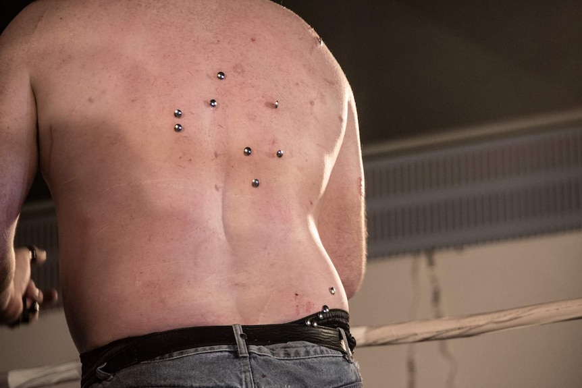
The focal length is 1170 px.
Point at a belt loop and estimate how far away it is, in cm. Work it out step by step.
Position in the image: (346, 345)
Edges: (340, 327), (350, 362)
Apparent size = √((350 - 340)² + (362 - 327)²) = 36 px
Real size ≈ 5.0 cm
Depth = focal length · real size / apparent size = 1170 · 5.0 / 36 = 162.5 cm
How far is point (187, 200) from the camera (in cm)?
157.0
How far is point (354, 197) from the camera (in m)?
1.89
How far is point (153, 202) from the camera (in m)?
1.56
